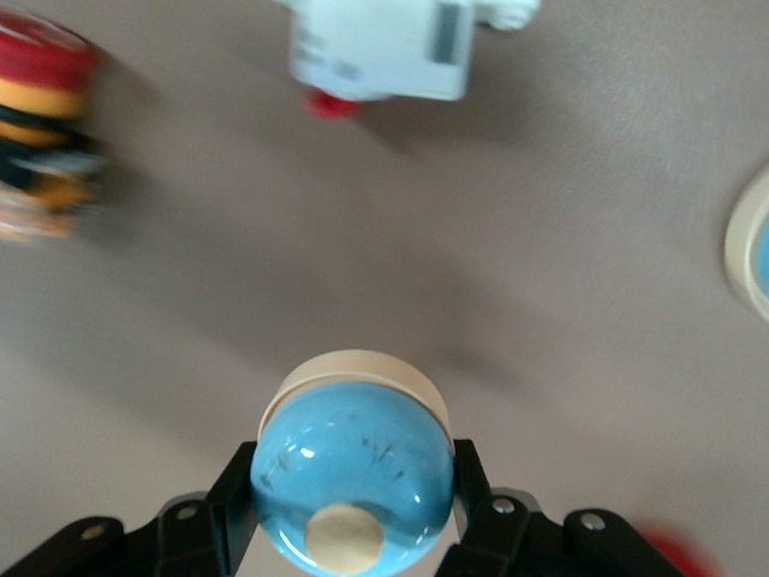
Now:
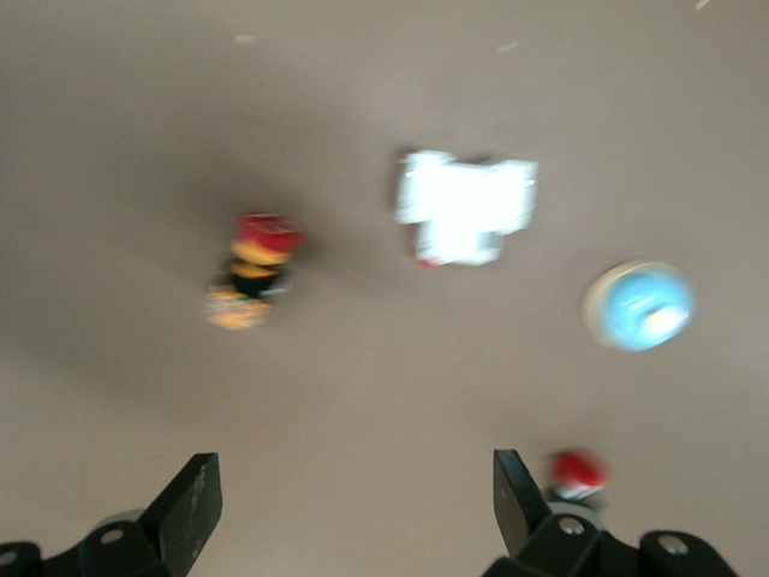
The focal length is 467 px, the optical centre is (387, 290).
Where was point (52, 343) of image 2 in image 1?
out of view
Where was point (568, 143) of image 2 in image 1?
out of view
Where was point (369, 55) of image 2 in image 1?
out of view
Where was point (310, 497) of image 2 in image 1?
hidden
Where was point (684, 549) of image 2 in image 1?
on the gripper
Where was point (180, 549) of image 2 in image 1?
on the gripper
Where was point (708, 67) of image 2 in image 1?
out of view
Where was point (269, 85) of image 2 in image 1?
out of view
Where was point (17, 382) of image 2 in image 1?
out of view
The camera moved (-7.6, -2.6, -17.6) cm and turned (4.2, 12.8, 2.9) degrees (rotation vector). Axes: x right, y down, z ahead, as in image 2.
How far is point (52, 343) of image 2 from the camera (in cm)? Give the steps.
Match in image 1: out of view, so can't triangulate
Estimated depth: about 34.7 cm
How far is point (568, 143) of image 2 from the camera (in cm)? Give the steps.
Match in image 1: out of view, so can't triangulate
Estimated depth: about 31.7 cm
